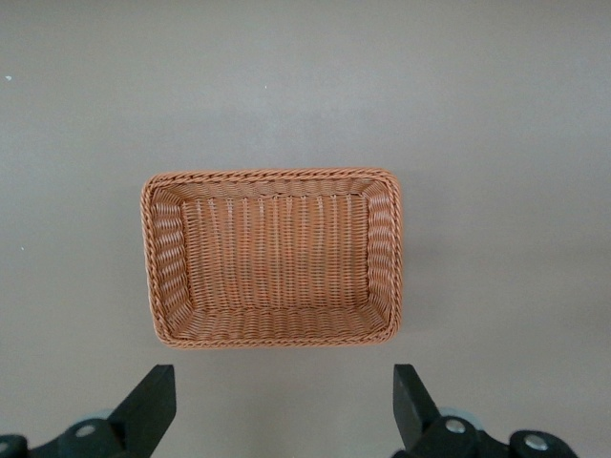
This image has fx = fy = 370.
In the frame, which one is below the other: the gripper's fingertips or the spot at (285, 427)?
The spot at (285, 427).

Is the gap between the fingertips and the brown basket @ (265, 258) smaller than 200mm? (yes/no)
No.

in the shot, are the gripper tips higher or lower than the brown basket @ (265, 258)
Lower.

